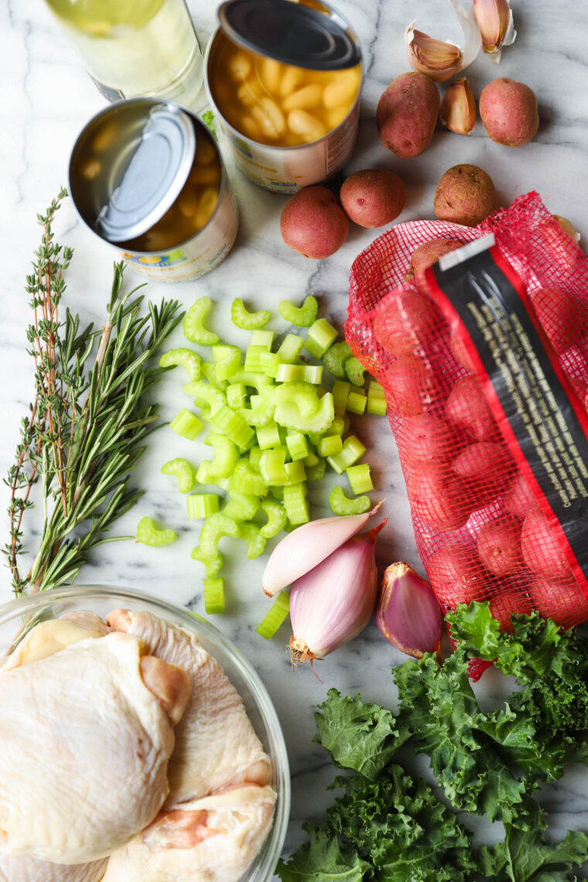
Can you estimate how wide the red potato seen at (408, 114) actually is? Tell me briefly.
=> Approximately 3.0cm.
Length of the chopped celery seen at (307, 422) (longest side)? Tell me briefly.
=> It comes to about 3.0cm.
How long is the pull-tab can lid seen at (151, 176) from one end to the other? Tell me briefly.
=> Around 7.0cm, longest side.
